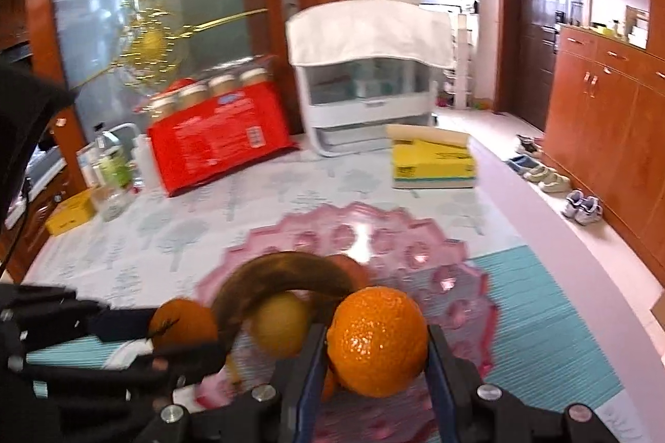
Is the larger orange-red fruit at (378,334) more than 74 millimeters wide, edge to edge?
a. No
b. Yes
a
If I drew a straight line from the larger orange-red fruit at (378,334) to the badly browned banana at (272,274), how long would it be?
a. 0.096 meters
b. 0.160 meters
b
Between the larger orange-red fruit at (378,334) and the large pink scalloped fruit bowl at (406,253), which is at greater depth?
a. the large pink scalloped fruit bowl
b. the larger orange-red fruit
a
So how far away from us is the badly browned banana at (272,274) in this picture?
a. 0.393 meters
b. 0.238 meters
b
